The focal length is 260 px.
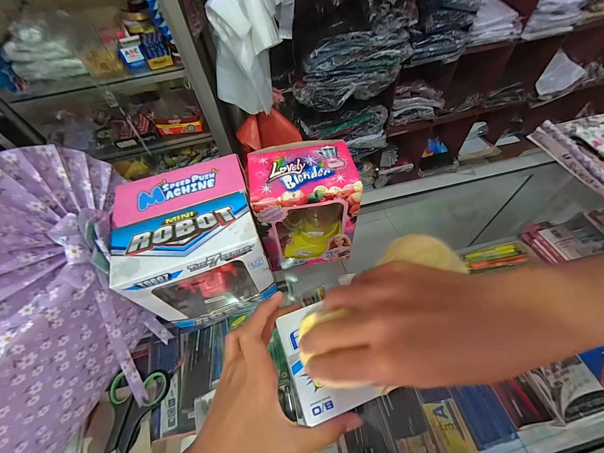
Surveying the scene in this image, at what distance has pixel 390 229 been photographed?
64.14 inches

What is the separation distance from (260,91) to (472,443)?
36.11 inches

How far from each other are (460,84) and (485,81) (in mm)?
122

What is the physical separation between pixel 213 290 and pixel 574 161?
565 mm

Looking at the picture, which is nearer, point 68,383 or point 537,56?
point 68,383

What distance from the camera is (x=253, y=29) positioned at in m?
0.68

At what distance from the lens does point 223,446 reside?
0.623 ft

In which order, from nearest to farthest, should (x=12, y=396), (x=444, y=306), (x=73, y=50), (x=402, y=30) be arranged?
(x=444, y=306)
(x=12, y=396)
(x=73, y=50)
(x=402, y=30)

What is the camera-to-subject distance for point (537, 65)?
1.09m

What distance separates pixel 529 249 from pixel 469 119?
1016 millimetres

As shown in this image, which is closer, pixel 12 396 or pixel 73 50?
pixel 12 396

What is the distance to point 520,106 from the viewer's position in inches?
52.40

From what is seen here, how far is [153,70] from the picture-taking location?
0.74 metres

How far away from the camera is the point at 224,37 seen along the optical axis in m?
0.68

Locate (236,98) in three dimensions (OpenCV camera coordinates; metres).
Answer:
(-0.217, -0.423, 0.854)

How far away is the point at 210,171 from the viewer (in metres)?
0.27

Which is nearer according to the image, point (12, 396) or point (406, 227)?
point (12, 396)

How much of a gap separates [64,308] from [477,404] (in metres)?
0.57

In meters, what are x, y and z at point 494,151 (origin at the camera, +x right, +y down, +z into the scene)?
(1.101, -0.432, 1.478)

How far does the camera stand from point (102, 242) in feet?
0.70

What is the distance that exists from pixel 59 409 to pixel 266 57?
85.9cm

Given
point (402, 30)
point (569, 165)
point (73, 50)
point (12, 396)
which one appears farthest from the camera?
point (402, 30)

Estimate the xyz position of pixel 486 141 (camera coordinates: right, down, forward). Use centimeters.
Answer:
(104.4, -48.0, 146.0)
